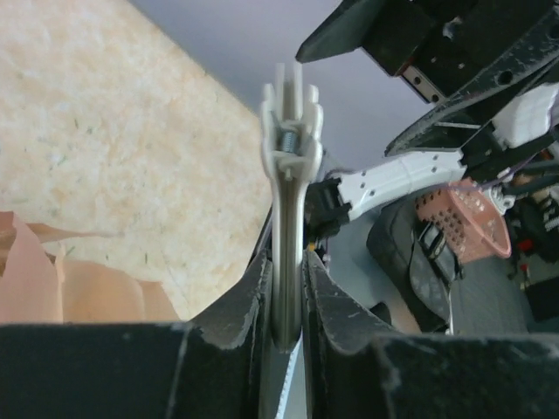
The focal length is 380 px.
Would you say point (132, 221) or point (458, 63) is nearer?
point (458, 63)

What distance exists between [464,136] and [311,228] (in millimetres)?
376

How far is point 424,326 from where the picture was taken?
0.840 m

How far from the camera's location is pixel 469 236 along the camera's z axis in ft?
3.067

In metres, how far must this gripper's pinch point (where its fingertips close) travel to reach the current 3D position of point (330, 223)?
0.479

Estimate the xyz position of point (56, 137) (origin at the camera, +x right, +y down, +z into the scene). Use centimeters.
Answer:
(-29.7, -9.6, 50.6)

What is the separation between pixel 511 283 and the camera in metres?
3.834

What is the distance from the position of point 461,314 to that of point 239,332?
10.184 feet

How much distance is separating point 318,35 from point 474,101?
0.358 ft

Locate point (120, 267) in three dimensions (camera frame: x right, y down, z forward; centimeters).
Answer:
(-20.2, 7.4, 48.4)

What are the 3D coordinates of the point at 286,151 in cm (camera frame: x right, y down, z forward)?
(0.3, -2.4, 15.4)

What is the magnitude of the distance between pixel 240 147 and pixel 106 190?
0.958ft

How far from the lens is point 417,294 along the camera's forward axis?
80.8 cm

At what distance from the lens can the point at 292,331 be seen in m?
0.120

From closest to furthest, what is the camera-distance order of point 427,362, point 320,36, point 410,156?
point 427,362
point 320,36
point 410,156

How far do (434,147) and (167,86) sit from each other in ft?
1.830

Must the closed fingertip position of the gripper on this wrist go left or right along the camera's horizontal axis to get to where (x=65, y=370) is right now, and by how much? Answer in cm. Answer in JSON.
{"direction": "left", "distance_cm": 2.2}

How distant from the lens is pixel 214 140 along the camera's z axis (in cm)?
70.5

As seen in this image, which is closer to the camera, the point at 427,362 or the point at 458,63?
the point at 427,362

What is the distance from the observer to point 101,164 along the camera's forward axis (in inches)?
20.92

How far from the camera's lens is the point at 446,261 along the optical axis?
3.061ft

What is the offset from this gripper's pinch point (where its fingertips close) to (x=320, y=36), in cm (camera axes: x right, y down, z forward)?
(2.4, -13.6, 10.3)

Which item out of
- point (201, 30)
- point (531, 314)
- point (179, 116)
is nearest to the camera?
point (179, 116)

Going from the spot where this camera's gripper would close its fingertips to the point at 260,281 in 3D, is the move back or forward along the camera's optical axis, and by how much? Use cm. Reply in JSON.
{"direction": "back", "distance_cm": 4.0}

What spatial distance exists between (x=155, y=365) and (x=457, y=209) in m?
0.980

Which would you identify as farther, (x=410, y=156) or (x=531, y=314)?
(x=531, y=314)

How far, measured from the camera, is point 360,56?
766 mm
